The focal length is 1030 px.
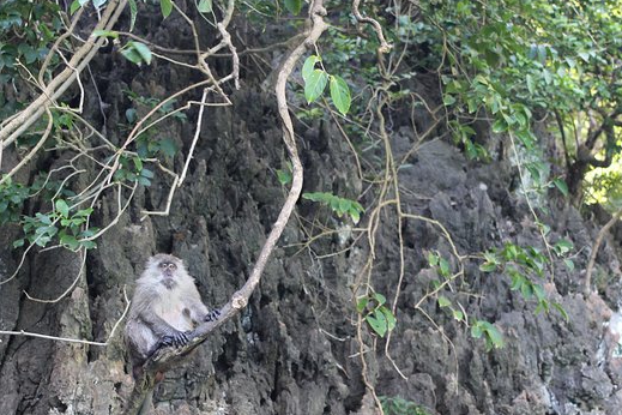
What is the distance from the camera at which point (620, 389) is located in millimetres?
10400

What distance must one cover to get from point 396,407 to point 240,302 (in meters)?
4.65

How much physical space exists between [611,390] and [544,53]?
156 inches

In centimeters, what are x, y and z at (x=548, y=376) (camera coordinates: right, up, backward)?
(232, -164, -1017)

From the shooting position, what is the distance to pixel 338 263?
31.4ft

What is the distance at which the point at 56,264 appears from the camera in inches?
313

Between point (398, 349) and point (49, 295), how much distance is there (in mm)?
3186

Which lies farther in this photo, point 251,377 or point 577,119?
point 577,119

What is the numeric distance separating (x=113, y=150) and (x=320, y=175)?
2.45 m

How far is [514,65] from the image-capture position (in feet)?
30.8

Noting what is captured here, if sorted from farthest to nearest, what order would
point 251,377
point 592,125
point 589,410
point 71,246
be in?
point 592,125 > point 589,410 > point 251,377 > point 71,246

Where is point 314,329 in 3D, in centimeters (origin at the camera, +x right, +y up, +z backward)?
(3, -104, -885)

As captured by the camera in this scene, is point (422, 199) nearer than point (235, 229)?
No

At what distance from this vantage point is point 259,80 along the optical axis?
10.2 meters

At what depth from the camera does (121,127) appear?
8764mm

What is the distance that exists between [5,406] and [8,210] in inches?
56.4

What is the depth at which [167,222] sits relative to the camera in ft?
28.7

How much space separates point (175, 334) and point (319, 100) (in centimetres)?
386

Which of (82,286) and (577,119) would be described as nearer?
(82,286)

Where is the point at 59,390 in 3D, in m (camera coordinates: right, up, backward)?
(-1.83, -1.33, -7.49)

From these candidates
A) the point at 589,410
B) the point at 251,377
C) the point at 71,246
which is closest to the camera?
the point at 71,246

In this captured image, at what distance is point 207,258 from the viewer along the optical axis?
8.74 meters

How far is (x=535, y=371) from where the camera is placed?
32.9 ft
